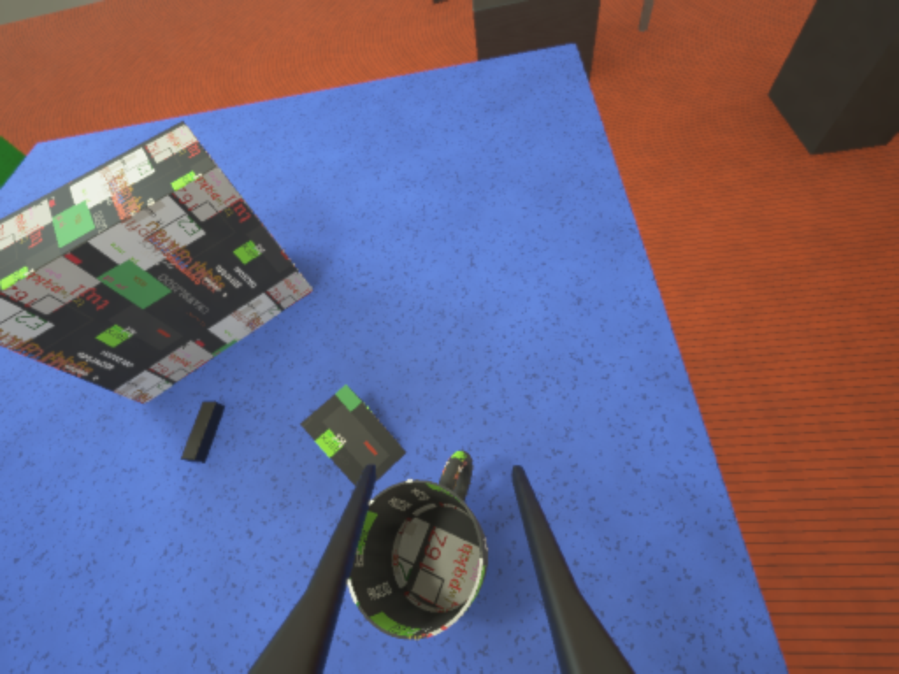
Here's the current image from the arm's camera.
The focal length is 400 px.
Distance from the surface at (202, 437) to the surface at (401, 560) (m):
0.202
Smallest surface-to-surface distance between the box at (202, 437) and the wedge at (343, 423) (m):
0.100
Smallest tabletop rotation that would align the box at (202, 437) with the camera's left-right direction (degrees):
86
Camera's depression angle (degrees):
59
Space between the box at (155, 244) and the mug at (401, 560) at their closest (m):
0.244
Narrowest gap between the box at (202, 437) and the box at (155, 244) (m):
0.051
